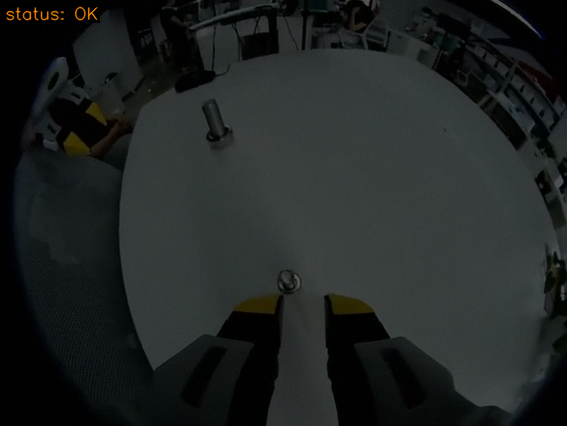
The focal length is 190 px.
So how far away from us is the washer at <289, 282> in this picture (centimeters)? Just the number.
15.6
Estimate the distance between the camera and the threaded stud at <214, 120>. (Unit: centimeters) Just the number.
19.3
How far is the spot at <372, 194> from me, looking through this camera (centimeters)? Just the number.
19.7
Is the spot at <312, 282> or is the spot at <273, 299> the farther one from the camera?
spot at <312, 282>
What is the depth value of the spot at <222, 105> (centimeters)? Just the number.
27.9
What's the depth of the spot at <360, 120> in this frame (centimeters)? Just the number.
25.7
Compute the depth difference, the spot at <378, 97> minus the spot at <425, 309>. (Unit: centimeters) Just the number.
16.0
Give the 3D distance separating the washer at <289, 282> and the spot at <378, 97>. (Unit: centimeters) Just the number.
36.4
